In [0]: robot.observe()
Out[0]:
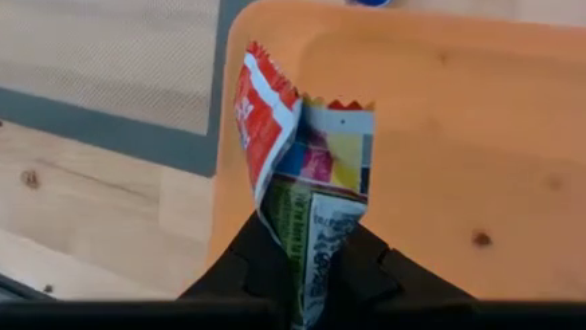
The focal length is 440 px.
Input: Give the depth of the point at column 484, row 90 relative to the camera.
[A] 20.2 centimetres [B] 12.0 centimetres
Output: [A]
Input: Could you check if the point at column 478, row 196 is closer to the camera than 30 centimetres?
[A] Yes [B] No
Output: [A]
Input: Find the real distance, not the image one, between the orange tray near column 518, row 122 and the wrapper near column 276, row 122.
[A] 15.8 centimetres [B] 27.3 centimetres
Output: [A]
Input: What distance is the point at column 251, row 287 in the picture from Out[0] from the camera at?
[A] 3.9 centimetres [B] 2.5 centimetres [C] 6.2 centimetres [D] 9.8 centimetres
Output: [C]
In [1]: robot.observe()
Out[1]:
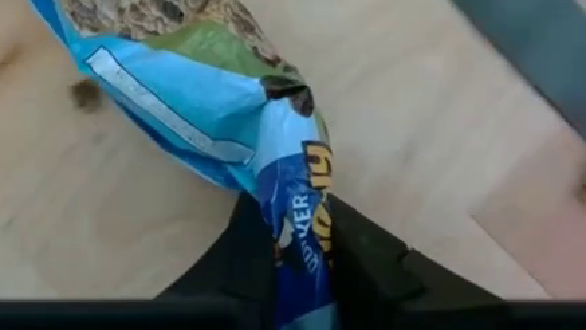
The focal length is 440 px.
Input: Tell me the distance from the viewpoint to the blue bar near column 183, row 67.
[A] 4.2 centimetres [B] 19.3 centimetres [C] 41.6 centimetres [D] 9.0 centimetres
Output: [D]
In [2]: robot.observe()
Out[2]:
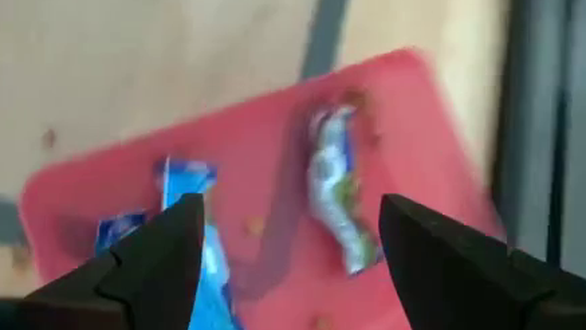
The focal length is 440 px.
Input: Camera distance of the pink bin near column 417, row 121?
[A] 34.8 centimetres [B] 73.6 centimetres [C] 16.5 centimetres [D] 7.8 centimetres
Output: [A]
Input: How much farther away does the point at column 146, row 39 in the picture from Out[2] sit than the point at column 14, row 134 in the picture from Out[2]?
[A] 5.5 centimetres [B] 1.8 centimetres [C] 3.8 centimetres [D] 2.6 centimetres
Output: [C]
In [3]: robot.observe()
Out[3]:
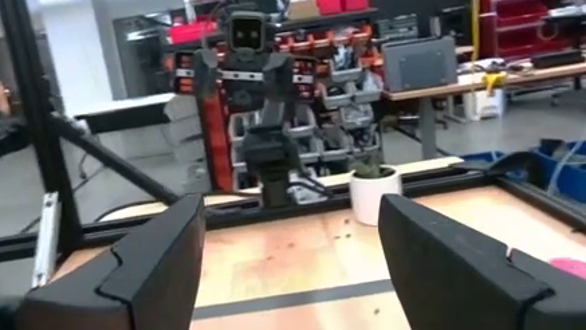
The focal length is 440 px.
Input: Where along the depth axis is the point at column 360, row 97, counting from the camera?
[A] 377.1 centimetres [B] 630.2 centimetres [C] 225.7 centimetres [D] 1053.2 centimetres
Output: [C]
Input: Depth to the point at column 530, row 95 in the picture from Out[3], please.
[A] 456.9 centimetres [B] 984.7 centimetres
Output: [A]
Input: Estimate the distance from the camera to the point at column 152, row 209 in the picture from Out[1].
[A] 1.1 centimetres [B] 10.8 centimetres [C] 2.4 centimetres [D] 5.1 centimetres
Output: [B]
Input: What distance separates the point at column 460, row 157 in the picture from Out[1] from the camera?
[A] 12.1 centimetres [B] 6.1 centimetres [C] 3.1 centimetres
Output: [A]
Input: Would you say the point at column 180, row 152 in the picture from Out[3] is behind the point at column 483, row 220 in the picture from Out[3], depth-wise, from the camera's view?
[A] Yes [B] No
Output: [A]
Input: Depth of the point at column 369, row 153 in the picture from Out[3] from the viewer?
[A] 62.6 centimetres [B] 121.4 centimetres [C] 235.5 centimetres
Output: [C]
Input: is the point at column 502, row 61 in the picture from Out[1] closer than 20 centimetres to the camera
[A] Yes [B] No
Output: [A]
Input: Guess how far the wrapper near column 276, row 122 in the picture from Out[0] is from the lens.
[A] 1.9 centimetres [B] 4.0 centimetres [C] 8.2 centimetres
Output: [C]
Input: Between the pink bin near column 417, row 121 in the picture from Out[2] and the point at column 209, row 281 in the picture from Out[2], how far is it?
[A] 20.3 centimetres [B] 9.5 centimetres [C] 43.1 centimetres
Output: [A]
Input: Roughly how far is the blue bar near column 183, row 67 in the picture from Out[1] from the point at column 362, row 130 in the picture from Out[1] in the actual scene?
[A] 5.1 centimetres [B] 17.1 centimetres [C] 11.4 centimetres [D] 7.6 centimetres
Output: [A]
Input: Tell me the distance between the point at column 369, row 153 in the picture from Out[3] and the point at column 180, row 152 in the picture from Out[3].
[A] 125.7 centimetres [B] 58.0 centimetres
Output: [A]
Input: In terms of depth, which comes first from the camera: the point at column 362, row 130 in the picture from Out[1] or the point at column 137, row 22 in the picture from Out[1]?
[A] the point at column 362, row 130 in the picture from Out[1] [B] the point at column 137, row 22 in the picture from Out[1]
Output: [B]
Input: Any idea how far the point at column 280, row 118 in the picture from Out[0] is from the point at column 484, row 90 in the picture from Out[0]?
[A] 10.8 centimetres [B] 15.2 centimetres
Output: [B]
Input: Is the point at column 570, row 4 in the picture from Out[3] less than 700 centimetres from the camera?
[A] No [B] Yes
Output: [B]
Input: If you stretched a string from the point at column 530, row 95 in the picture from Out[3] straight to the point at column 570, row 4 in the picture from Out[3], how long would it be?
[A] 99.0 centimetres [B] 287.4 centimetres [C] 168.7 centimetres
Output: [A]
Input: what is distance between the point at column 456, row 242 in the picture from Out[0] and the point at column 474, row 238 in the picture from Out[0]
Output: 0.8 centimetres.
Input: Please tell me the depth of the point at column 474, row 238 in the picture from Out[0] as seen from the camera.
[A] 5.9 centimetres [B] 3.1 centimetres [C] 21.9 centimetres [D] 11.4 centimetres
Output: [C]
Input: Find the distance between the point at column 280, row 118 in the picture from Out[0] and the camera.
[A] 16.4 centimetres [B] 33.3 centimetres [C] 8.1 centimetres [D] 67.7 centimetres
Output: [C]
